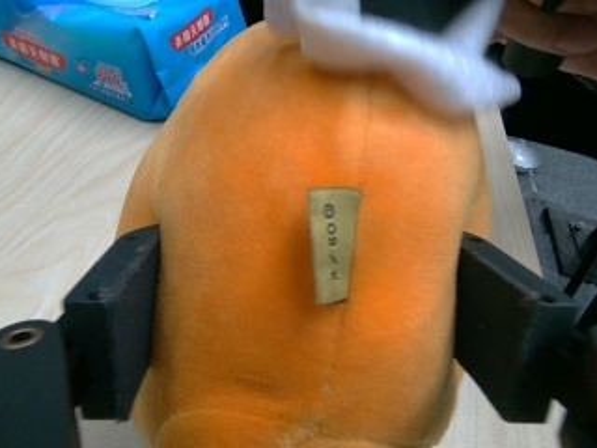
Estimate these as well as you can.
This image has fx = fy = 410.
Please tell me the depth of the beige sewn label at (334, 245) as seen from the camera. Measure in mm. The camera is 72 millimetres from the beige sewn label at (334, 245).
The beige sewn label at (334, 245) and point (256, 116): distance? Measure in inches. Around 1 inch.
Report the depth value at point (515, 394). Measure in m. The camera is 0.07 metres from point (515, 394).
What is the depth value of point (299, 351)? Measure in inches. 3 inches or so.
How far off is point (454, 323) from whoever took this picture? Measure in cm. The depth is 8 centimetres.
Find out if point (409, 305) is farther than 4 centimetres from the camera yes
